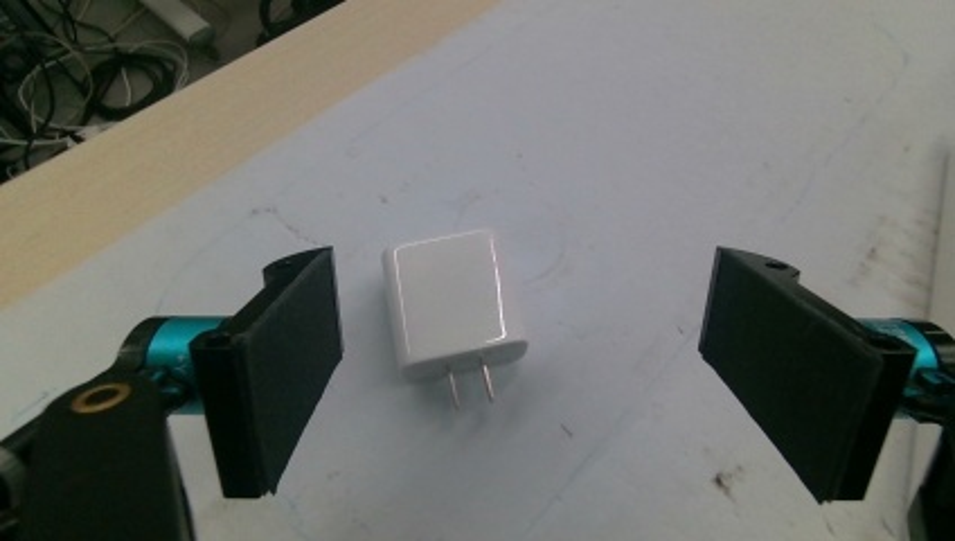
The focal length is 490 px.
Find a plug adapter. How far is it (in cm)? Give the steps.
Location: (451, 309)
Edges: (394, 333), (515, 308)
Span in the image = √((515 − 394)² + (333 − 308)²) = 124 px
Physical span ≈ 4.4 cm
Distance from the camera = focal length × physical span / span in the image = 490 × 4.4 / 124 = 17.4 cm
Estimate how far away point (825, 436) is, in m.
0.074
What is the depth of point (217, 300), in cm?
20.1
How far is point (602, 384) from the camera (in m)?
0.190
